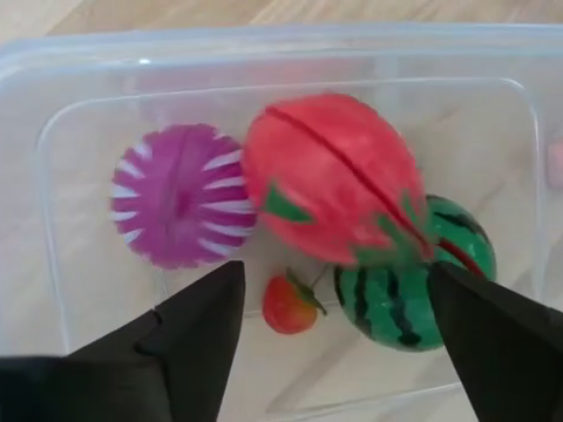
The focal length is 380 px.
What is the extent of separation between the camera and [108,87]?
16.6 centimetres

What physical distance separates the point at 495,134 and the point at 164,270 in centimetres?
17.5

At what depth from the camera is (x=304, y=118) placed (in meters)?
0.13

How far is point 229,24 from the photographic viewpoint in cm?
16.8

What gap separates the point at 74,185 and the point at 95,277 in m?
0.04

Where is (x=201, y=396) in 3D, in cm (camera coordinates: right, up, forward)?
(-1.6, -3.7, 7.5)

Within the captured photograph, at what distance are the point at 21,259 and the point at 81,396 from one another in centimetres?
15.7

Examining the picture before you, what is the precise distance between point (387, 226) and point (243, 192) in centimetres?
5.1

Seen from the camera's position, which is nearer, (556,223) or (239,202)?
(239,202)

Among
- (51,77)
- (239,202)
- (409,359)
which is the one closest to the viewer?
(239,202)

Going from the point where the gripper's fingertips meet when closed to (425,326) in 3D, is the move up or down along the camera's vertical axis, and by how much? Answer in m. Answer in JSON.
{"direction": "down", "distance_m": 0.022}

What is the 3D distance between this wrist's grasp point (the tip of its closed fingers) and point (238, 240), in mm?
48

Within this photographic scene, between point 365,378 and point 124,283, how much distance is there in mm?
127

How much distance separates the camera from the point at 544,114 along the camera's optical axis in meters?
0.19

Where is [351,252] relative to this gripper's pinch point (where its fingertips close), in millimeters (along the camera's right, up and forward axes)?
(7, 6, 20)

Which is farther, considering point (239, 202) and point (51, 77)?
point (51, 77)

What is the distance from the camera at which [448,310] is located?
91mm

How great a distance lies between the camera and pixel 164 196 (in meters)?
0.14

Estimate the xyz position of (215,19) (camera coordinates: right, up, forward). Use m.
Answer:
(-0.029, 0.084, 0.168)

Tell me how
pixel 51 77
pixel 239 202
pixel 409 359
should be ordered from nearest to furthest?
pixel 239 202 < pixel 51 77 < pixel 409 359

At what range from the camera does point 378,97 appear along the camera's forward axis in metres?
0.18

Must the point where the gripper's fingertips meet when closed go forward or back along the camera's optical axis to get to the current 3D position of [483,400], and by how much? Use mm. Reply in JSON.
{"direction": "back", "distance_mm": 31}

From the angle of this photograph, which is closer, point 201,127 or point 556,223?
point 201,127

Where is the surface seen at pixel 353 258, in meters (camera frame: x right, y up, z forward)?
(0.025, -0.016, 0.130)

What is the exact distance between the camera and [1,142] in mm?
164

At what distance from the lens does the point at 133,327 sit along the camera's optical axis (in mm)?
69

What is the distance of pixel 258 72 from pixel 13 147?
10.8 centimetres
